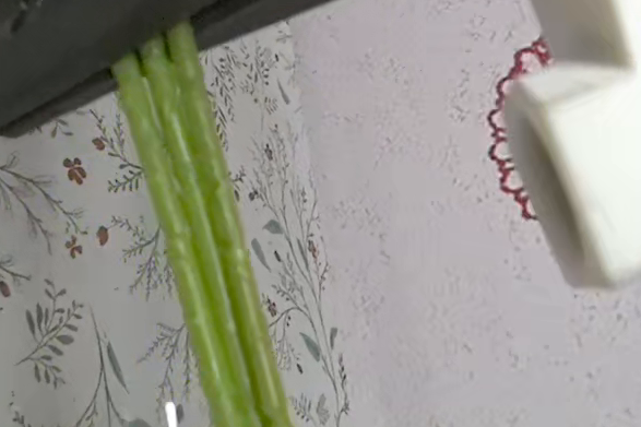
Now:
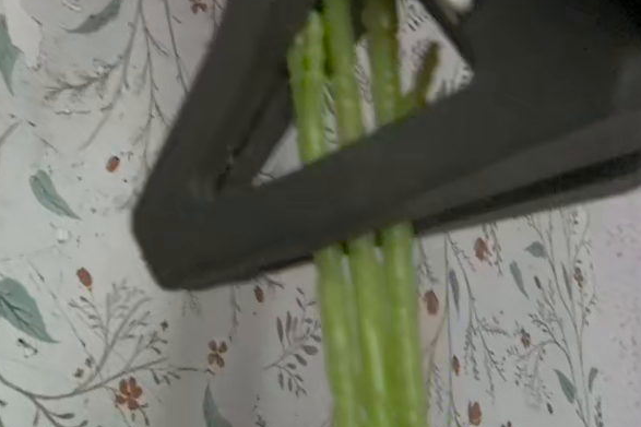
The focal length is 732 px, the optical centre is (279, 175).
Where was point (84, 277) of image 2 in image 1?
out of view
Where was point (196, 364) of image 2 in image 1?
out of view
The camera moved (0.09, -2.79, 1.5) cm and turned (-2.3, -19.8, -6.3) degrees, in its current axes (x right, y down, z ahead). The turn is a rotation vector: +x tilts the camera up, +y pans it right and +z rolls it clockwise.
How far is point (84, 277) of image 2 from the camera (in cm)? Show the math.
In image 1: out of view, so can't triangulate
Depth ≈ 31.0 cm
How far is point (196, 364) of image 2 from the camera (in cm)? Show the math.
In image 1: out of view, so can't triangulate
Depth ≈ 34.0 cm
